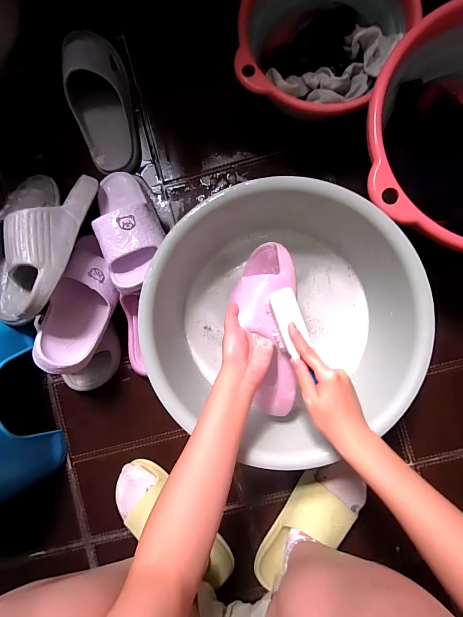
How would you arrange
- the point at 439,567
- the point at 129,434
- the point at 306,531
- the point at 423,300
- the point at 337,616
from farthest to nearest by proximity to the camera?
the point at 129,434 → the point at 306,531 → the point at 423,300 → the point at 439,567 → the point at 337,616

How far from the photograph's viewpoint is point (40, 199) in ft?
1.735

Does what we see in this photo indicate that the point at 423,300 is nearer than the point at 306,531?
Yes

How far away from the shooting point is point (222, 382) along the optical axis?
0.364m

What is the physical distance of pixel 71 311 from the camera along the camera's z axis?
1.507 feet

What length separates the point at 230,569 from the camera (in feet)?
1.703

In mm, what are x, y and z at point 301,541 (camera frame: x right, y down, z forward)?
(105, 349, 444)

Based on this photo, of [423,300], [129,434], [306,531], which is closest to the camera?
[423,300]

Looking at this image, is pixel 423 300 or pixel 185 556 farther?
pixel 423 300

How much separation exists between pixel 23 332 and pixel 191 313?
31.0 cm

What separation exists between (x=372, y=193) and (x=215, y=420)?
36.3 cm

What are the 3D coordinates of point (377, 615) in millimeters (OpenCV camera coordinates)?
(97, 203, 197)

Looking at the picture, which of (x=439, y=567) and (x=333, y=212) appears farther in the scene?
(x=333, y=212)

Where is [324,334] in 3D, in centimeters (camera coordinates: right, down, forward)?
(16.1, 4.6, 51.4)

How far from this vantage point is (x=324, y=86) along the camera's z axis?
46.5 centimetres

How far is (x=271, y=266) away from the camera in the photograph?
0.459 m

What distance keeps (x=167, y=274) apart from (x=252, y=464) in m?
0.318

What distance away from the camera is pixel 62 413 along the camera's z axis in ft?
1.882

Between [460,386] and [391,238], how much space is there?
35.5 centimetres

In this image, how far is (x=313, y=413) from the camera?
352mm

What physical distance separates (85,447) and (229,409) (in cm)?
39.3

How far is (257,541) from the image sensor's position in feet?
1.753

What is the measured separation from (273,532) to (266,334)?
375mm
